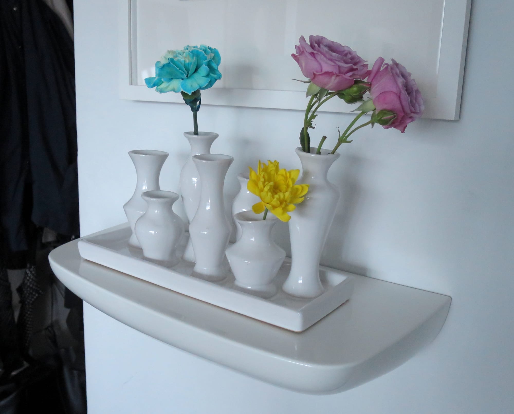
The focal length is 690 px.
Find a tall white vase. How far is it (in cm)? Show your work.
Position in the image: (311, 224)
Edges: (301, 297), (322, 150)
Apparent size = sqrt((322 - 301)**2 + (297 - 150)**2) = 148 px
True size ~ 15.2 cm
Distance from the camera = focal length * true size / apparent size = 690 * 15.2 / 148 = 70.9 cm
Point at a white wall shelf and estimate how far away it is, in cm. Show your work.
Position in the image: (265, 345)
Edges: (55, 274), (428, 342)
Apparent size = sqrt((428 - 55)**2 + (342 - 274)**2) = 379 px
True size ~ 37.4 cm
Distance from the camera = focal length * true size / apparent size = 690 * 37.4 / 379 = 68.1 cm
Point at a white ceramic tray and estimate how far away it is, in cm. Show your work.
Position in the image: (222, 290)
Edges: (78, 247), (337, 307)
Apparent size = sqrt((337 - 78)**2 + (307 - 247)**2) = 266 px
True size ~ 28.0 cm
Distance from the camera = focal length * true size / apparent size = 690 * 28.0 / 266 = 72.6 cm
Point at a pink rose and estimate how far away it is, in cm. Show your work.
Position in the image: (329, 63)
Edges: (296, 49), (365, 77)
Apparent size = sqrt((365 - 296)**2 + (77 - 49)**2) = 74 px
True size ~ 7.0 cm
Distance from the camera = focal length * true size / apparent size = 690 * 7.0 / 74 = 65.3 cm
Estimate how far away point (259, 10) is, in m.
0.803
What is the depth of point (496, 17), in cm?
69.0
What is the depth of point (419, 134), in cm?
74.2
